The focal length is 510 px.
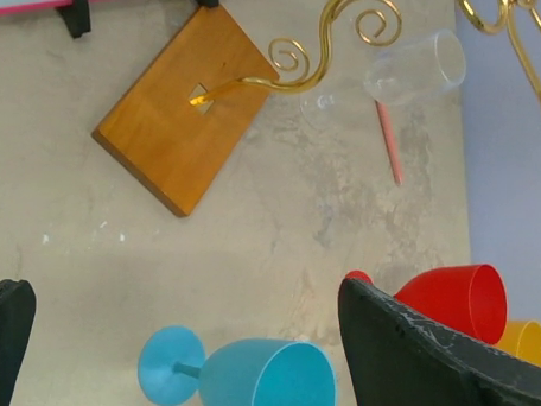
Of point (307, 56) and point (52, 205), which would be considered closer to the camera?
point (52, 205)

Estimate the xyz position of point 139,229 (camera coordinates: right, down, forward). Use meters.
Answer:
(-0.125, 0.025, 0.473)

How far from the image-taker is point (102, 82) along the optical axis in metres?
0.463

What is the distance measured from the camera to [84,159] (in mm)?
443

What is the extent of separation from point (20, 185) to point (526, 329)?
555mm

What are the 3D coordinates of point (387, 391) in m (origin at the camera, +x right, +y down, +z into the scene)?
(0.025, 0.040, 0.113)

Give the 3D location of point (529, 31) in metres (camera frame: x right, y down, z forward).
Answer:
(0.420, -0.280, 0.883)

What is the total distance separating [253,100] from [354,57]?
0.755 ft

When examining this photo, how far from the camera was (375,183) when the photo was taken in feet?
2.376

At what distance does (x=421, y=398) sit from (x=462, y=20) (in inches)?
38.97

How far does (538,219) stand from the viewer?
845mm

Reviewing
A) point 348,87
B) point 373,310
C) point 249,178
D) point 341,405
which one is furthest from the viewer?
point 348,87

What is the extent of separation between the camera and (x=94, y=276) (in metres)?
0.437

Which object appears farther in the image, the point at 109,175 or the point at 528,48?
the point at 528,48

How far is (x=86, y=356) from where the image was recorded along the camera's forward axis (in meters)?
0.425

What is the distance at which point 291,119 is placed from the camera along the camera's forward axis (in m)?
0.627

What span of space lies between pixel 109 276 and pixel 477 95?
2.433 ft

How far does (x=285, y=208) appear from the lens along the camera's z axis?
23.77 inches

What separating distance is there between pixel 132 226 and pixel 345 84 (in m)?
0.377

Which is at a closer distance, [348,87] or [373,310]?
[373,310]

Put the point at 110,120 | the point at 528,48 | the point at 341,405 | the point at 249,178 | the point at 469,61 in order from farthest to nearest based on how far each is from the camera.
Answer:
1. the point at 469,61
2. the point at 528,48
3. the point at 341,405
4. the point at 249,178
5. the point at 110,120

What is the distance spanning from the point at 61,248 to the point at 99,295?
2.12 inches

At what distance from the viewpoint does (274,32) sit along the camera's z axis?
624 mm
